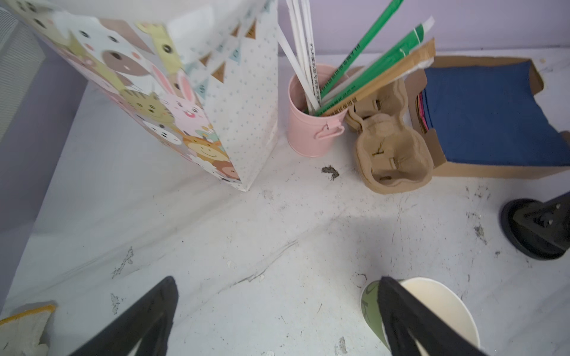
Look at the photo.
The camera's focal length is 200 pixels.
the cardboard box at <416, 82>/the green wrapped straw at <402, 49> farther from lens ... The cardboard box.
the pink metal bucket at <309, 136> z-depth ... 31.6 cm.
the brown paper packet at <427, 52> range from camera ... 18.6 cm.
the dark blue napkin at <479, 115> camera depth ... 35.6 cm.
